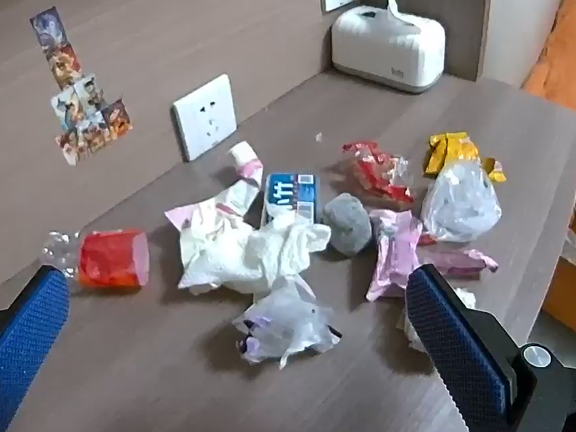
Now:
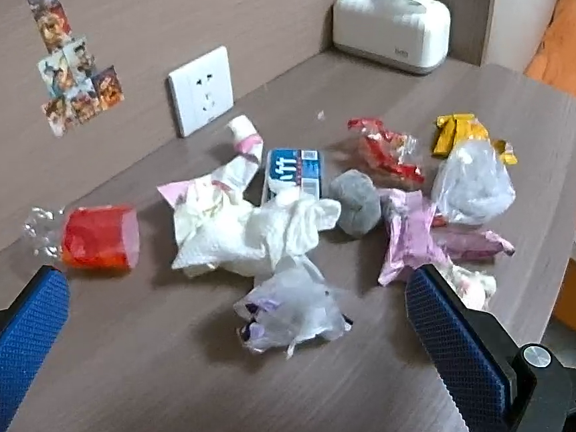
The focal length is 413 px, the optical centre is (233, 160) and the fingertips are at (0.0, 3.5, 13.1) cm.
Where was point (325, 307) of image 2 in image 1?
[312, 323]
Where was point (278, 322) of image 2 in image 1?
[271, 336]
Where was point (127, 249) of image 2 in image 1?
[138, 269]
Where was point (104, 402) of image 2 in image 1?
[116, 410]
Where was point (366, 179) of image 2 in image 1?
[357, 203]
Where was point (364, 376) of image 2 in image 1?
[353, 385]
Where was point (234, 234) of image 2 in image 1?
[234, 256]
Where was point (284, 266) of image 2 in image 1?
[279, 286]
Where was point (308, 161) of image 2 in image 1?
[304, 185]
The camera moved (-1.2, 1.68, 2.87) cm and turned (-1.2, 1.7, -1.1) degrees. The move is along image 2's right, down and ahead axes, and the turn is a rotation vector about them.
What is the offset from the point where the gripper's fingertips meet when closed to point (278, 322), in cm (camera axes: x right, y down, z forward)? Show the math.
In image 1: (271, 336)
Lens distortion: significant, but it mostly cancels in the depth
Corrected for the turn = (271, 336) rotated by (1.2, -1.7, 1.1) degrees = (255, 326)
Disparity in x = 255 - 278 = -23 px
Pixels from centre = 255 - 233 = 22 px
Depth = (focal length * move right - pixels from centre * move ahead) / disparity = (413 * (-1.2) - 22 * 2.87) / (-23) = (-495.6 - 63.14) / (-23) = -558.74 / (-23) = 24.3 cm
Right of the camera ~ 2.8 cm
Down from the camera ~ 10.1 cm
Offset = (right, down, depth) - fingertips = (2.8, 10.1, 24.3) - (0.0, 3.5, 13.1) = (2.8, 6.6, 11.2) cm
Between the fingers? no
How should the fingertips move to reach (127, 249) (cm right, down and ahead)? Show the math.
In image 1: (138, 269)
Lens distortion: too large to triangulate
Depth by eye ~ 32.7 cm
Right of the camera ~ -8.8 cm
Down from the camera ~ 7.4 cm
Offset = (right, down, depth) - fingertips = (-8.8, 7.4, 32.7) - (0.0, 3.5, 13.1) = (-8.8, 3.9, 19.6) cm
Between the fingers? no
